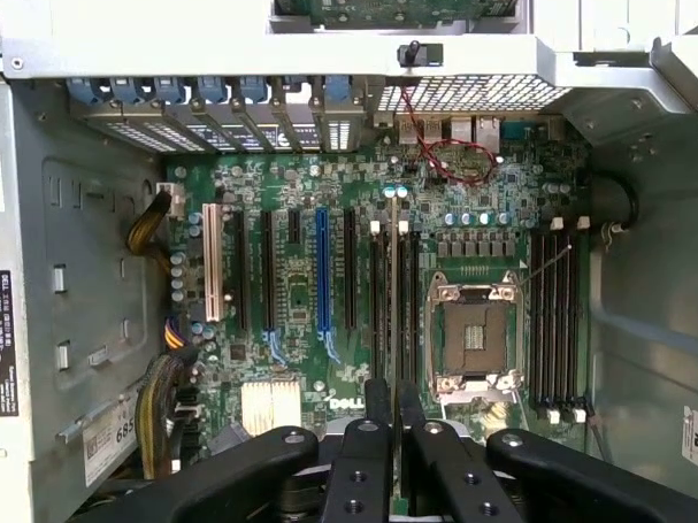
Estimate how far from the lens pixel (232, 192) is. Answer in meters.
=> 0.342 meters
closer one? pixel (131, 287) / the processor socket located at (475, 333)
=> Pixel (131, 287)
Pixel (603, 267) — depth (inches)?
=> 13.3 inches
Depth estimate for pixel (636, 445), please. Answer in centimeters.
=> 30.5 centimeters
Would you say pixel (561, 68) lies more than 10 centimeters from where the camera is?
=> Yes
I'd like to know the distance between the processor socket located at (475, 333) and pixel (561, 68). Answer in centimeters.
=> 20.4 centimeters
